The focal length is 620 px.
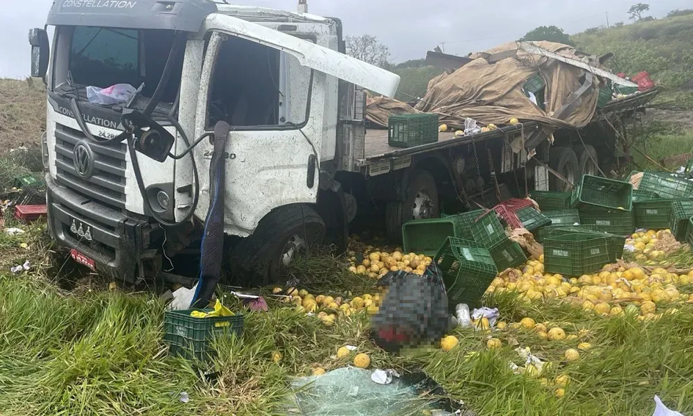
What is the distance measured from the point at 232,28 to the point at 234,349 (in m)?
2.34

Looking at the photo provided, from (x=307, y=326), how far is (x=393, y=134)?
2888mm

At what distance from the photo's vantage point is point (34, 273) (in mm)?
5434

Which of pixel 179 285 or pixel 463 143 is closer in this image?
pixel 179 285

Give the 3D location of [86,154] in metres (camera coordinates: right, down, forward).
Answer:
(-2.06, -0.42, 4.93)

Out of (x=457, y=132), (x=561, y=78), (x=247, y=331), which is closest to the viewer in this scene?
(x=247, y=331)

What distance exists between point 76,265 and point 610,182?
6.43m

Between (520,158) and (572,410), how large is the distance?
18.3 ft

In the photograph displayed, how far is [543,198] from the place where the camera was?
29.3ft

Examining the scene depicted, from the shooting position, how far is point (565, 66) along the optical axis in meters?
10.0

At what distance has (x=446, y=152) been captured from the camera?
749cm

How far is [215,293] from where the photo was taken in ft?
16.2

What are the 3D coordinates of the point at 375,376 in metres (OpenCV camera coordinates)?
(0.19, 1.06, 3.93)

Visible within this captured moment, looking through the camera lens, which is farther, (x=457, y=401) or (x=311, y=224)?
(x=311, y=224)

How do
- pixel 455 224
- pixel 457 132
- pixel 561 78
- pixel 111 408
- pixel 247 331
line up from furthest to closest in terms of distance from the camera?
1. pixel 561 78
2. pixel 457 132
3. pixel 455 224
4. pixel 247 331
5. pixel 111 408

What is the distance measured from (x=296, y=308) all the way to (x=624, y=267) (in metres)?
3.30

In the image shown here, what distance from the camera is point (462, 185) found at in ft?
25.7

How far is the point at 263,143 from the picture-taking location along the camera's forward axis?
4.93m

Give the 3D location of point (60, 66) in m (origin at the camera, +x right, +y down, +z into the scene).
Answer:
(-2.53, -1.26, 5.50)

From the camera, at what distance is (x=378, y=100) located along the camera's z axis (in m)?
9.48

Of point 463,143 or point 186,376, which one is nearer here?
point 186,376

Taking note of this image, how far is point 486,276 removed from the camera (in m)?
4.97

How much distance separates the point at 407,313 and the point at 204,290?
1477mm
